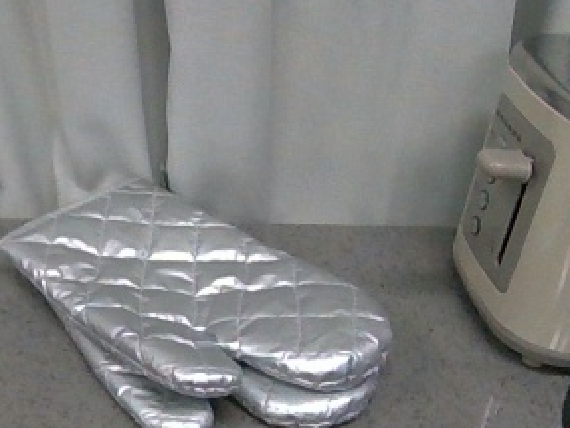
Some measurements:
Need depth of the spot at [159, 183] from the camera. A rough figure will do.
667 millimeters.
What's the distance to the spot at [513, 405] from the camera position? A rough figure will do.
535 millimeters.
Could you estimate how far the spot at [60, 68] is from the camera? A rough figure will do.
589 millimeters.
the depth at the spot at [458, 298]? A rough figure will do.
632 millimeters.
